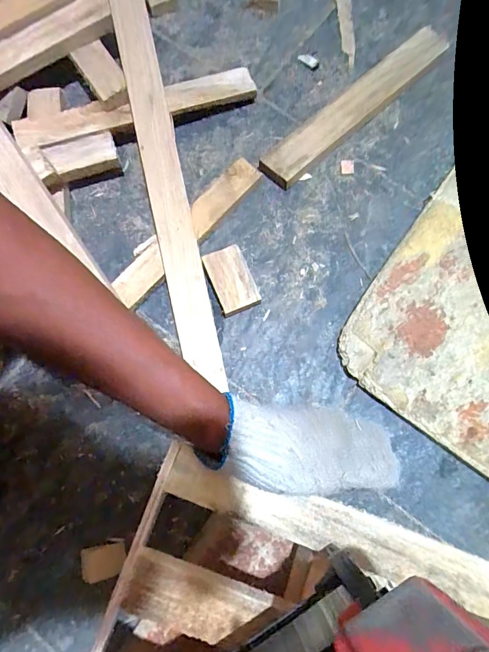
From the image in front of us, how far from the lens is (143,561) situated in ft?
0.97

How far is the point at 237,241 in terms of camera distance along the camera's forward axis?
1.481 feet

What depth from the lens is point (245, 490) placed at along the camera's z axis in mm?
305

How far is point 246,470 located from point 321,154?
363 millimetres

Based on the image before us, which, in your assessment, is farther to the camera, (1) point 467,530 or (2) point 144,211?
(2) point 144,211

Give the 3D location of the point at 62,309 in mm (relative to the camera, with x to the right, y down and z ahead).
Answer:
(-116, -11, 254)

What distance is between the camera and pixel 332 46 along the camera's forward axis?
503 millimetres

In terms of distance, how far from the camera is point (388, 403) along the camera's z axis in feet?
1.32

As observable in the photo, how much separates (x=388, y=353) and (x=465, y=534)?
0.19m

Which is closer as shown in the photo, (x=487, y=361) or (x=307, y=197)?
(x=487, y=361)

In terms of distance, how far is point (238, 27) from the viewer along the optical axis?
0.52m

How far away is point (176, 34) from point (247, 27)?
9.3 centimetres

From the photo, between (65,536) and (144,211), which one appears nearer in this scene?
(65,536)

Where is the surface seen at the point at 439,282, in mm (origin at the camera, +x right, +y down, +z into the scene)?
(206, -46, 420)

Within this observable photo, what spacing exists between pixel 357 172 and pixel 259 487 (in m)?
0.37

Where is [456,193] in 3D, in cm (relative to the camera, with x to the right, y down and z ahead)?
(23.6, -14.8, 44.5)

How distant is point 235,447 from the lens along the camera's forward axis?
0.878 feet

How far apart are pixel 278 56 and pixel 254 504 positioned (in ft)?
1.74

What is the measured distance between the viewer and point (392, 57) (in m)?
0.48

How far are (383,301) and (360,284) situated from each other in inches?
1.45

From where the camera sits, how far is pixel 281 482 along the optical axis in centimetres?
26.9
